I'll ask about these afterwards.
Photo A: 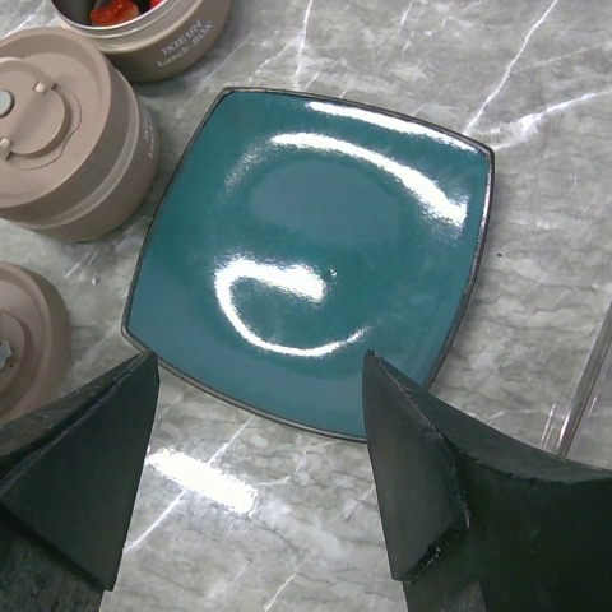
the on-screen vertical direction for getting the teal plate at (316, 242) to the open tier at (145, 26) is up
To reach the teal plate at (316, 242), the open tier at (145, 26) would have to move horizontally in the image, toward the right.
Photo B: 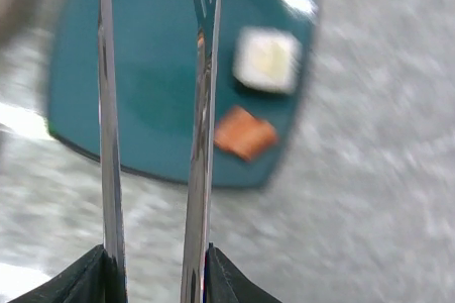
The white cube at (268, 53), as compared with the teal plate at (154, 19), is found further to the right in the image.
